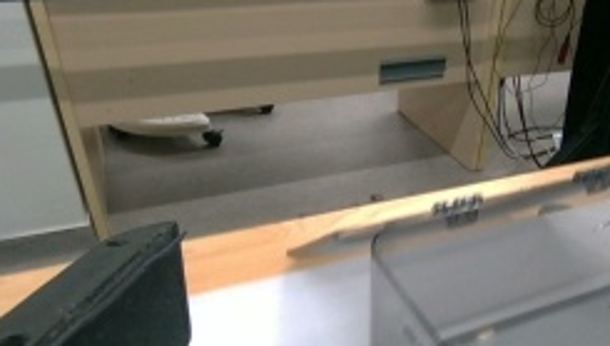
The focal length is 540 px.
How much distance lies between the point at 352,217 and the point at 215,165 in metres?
1.439

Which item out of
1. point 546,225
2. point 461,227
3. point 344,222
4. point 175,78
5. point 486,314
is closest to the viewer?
point 461,227

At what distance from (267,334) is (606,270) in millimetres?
249

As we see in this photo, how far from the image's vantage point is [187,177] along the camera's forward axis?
1.821m

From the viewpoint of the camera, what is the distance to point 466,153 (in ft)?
5.968

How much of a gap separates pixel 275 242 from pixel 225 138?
163.7 cm

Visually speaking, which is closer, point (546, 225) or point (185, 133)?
point (546, 225)

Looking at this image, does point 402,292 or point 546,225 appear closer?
point 402,292

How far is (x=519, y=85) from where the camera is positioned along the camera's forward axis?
1.710 m

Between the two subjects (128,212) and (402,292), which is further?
(128,212)

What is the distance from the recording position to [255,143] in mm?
2039

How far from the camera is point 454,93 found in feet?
5.932

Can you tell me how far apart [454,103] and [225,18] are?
0.863 metres

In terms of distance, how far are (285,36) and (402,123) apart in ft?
2.982

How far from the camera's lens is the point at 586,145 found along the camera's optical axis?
147.5 cm

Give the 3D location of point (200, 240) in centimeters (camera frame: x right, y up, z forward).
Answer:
(-8.7, -5.8, 47.2)

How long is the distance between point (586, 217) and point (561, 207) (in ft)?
0.090

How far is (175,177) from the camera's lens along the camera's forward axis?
1.823m

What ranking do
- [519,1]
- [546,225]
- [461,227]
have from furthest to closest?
[519,1]
[546,225]
[461,227]

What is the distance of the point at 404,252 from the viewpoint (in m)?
0.286

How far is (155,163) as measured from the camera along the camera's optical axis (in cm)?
191.5

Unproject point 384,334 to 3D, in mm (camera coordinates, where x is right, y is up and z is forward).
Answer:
(39, -80, 258)

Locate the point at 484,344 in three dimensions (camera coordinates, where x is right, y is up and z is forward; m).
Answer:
(0.113, -0.109, 0.325)
